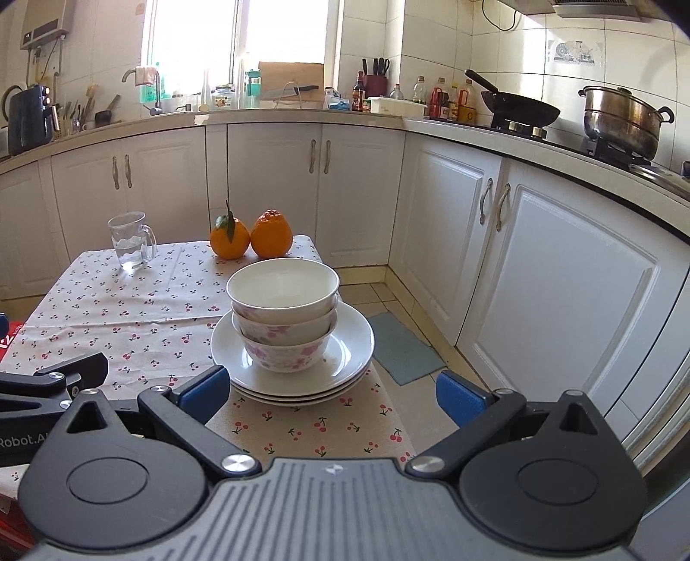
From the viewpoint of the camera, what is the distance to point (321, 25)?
133.5 centimetres

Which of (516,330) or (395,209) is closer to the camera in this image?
(516,330)

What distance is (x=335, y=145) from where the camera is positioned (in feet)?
4.010

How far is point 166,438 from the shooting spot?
66 mm

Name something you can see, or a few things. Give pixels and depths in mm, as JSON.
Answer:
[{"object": "plates", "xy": [348, 349], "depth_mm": 365}]

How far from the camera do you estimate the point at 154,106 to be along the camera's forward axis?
1210mm

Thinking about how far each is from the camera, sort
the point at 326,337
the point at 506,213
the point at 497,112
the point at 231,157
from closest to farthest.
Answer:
the point at 326,337 → the point at 506,213 → the point at 497,112 → the point at 231,157

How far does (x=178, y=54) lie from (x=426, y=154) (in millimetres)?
1438

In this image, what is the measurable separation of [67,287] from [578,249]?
1.072m

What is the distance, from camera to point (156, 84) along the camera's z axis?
114.4 cm

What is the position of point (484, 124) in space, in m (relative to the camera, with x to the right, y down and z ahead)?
(0.773, -0.888, 1.351)

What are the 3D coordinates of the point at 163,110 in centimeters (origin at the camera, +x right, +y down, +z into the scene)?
(-87.6, -95.2, 127.2)

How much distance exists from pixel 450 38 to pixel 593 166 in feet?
4.498

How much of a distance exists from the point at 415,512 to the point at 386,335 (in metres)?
1.277

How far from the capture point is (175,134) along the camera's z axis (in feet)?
3.365

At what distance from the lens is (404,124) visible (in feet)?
3.860

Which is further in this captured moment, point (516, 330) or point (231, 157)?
point (231, 157)

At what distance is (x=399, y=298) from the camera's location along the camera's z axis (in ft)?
4.955
